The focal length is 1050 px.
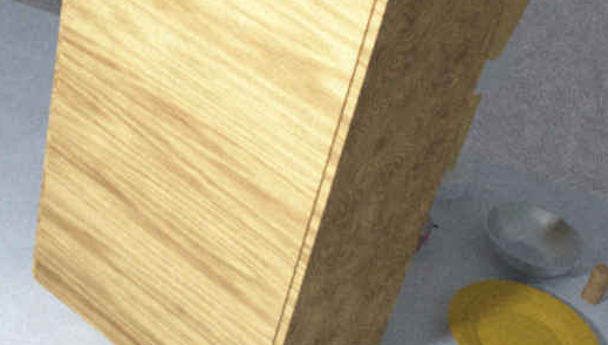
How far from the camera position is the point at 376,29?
754 mm

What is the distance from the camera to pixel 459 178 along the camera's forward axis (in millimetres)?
1432

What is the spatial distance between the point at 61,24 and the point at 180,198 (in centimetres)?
19.6

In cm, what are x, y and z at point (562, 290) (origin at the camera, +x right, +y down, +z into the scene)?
(33.3, 15.1, 133.5)

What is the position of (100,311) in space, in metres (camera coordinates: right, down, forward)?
(-0.207, 0.141, 1.074)

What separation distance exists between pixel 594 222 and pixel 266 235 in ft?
2.460

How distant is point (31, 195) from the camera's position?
4.084ft

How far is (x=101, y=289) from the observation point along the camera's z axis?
1060 mm

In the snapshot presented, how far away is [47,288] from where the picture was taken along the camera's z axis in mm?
1120

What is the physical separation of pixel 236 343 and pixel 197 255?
0.088 m

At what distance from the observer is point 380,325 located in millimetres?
1121

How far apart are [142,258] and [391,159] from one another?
268mm

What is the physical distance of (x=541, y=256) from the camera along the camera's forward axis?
1.380 metres

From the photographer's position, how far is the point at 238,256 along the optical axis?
91.8 cm

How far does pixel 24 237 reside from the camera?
1181mm

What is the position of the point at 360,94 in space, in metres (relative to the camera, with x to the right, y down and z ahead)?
(0.042, -0.058, 0.785)
